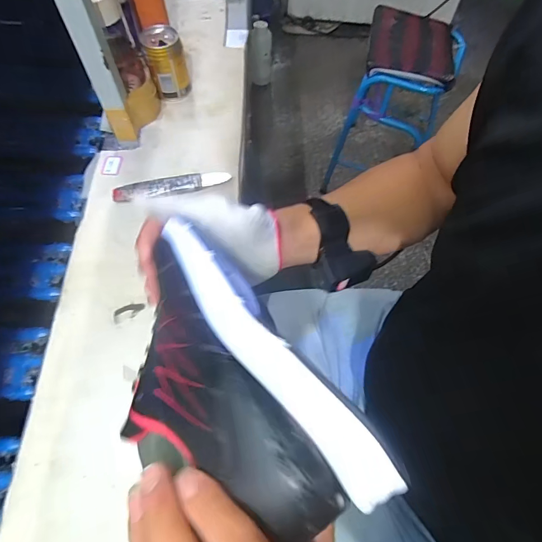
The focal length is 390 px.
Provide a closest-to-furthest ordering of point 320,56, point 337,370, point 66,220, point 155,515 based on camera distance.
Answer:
point 155,515 → point 337,370 → point 66,220 → point 320,56

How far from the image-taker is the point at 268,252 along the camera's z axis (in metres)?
0.372

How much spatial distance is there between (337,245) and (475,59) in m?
1.940

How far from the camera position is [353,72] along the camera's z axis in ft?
5.866

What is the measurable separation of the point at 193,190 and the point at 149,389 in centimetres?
36.8

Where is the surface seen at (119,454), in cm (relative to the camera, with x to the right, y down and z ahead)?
(-15.9, 19.3, 40.8)

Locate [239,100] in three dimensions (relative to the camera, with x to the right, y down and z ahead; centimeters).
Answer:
(-5.2, -28.5, 65.3)

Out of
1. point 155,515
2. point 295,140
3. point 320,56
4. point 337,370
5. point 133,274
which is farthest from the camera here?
point 320,56

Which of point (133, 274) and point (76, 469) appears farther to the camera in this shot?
point (133, 274)

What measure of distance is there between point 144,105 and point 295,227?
37.6 cm

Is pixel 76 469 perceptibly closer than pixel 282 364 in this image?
No

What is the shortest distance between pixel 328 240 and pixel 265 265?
77 millimetres

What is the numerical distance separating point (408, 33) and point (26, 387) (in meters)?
1.271

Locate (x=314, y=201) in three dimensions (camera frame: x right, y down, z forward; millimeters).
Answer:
(47, -74, 412)

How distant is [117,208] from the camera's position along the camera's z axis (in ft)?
1.802

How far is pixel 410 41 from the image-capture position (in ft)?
3.694

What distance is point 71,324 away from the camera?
1.570 feet

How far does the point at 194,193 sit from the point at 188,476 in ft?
1.412

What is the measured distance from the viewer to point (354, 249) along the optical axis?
1.390 feet

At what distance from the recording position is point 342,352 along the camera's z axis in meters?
0.567

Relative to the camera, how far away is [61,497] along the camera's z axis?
38.9cm

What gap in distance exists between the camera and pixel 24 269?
585 millimetres
